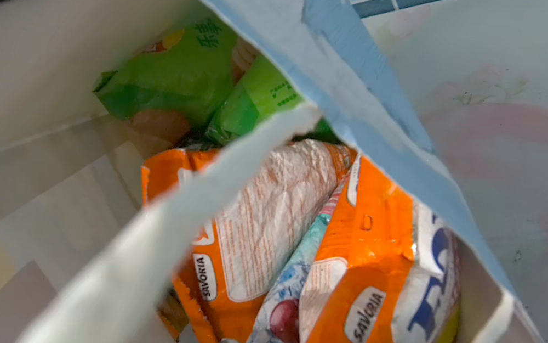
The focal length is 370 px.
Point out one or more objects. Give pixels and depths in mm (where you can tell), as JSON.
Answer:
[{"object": "orange packet", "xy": [354, 334], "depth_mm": 106}, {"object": "white strip", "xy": [103, 311]}, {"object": "fruit-print packet", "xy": [280, 329]}, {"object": "snacks", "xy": [303, 276]}, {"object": "green packets", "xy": [173, 78]}]

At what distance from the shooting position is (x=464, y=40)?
0.413 meters

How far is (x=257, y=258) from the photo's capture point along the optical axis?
0.139 m

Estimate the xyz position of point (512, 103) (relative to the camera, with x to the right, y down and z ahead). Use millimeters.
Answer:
(209, -54, 339)

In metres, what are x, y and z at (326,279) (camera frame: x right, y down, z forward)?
(0.017, 0.033, 0.118)

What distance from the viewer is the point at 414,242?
0.112m

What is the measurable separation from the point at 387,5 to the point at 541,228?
0.380 metres

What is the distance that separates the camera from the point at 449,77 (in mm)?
398

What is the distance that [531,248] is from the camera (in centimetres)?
26.3

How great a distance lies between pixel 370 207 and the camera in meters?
0.124

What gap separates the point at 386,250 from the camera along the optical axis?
11.5cm

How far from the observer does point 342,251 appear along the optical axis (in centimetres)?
12.1
